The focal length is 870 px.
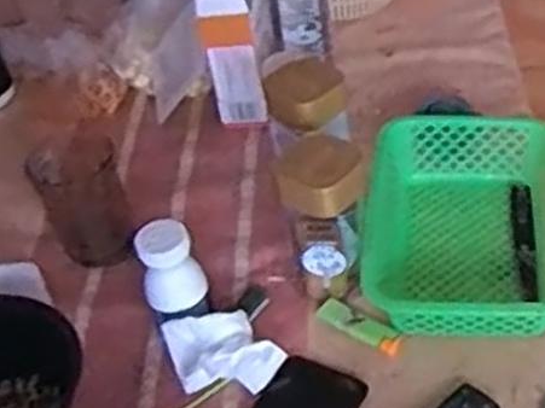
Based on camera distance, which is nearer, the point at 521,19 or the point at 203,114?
the point at 203,114

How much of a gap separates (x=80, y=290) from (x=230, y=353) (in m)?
0.185

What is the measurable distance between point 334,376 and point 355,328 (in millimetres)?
47

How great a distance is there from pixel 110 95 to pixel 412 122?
0.354 metres

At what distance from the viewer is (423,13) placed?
1.090 metres

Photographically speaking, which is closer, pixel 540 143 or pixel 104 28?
pixel 540 143

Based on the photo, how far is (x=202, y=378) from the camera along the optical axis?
0.719 meters

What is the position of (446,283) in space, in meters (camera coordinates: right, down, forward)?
(0.157, 0.072, 0.775)

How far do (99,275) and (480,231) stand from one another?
1.156ft

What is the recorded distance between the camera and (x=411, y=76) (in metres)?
1.008

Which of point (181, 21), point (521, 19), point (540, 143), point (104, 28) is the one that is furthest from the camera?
point (521, 19)

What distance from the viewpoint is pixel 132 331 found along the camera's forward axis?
79.8 cm

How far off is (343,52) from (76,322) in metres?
0.447

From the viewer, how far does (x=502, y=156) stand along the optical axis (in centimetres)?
85.2

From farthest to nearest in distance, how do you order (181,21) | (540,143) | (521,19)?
(521,19), (181,21), (540,143)

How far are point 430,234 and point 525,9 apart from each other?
123.6 centimetres

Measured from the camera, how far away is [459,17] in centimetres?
107.6

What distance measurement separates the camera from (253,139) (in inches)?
37.56

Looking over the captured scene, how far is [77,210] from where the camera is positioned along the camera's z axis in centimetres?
80.4

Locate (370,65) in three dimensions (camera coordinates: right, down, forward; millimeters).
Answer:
(117, -163, 1023)

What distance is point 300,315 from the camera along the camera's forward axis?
2.519 feet

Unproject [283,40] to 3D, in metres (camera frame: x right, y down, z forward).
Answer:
(0.015, -0.180, 0.973)
